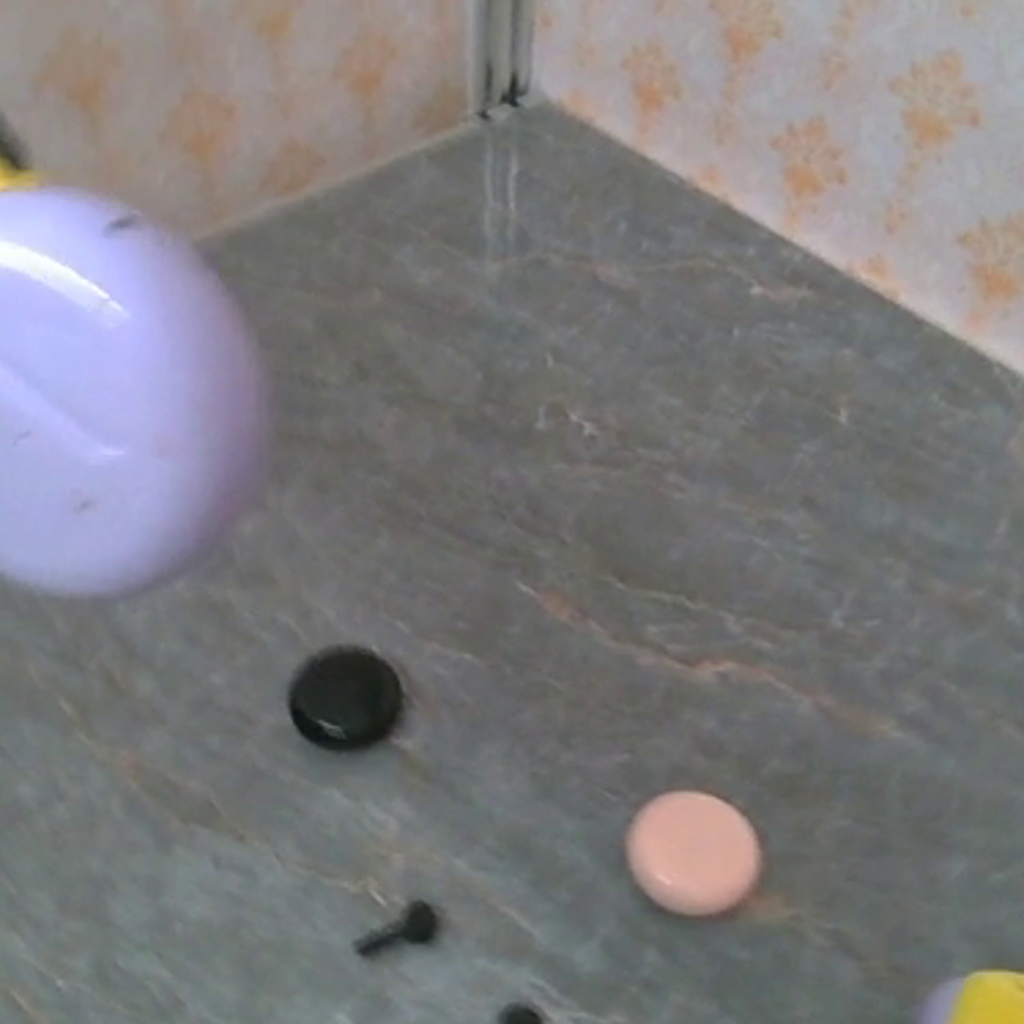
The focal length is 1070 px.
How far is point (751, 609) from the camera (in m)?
0.499
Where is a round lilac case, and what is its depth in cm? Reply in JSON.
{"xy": [105, 376], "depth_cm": 12.0}
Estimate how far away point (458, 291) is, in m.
0.666
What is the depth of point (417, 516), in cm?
54.7
